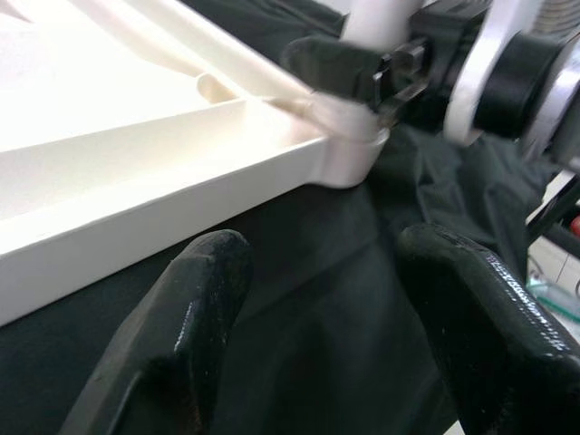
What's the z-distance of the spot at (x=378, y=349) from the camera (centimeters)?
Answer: 16.6
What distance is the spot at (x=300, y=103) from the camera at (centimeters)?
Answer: 22.8
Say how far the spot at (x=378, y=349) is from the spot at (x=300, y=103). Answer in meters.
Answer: 0.148
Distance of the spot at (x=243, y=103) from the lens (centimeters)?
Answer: 21.0
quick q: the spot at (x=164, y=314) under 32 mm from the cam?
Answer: No.
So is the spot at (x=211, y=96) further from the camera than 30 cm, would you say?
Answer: No.
